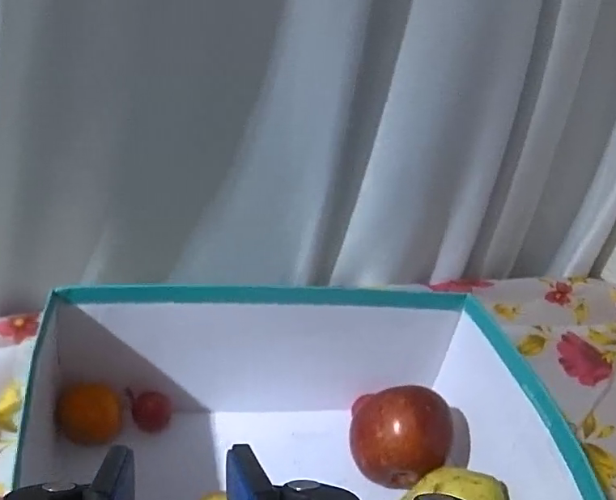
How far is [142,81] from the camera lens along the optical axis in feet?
1.385

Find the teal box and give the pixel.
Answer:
(571, 426)

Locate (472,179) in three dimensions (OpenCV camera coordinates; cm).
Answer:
(16.5, -7.1, 58.7)

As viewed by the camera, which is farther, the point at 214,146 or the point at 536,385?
the point at 214,146

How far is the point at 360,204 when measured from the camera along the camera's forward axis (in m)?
0.574

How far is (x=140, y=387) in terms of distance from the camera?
0.399 meters

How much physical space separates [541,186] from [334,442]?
40.3 cm

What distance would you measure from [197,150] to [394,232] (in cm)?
21.5

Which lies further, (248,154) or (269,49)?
(248,154)

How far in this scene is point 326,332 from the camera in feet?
1.345

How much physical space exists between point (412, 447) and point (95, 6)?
0.353 m

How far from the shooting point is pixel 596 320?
0.641 m

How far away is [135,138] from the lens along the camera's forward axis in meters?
0.444

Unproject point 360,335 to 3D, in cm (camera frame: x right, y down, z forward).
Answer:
(3.7, 5.8, 41.7)

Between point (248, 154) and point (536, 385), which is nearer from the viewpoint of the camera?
point (536, 385)

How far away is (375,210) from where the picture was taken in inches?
22.65

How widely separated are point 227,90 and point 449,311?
0.776 feet

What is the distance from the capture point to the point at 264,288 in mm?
382
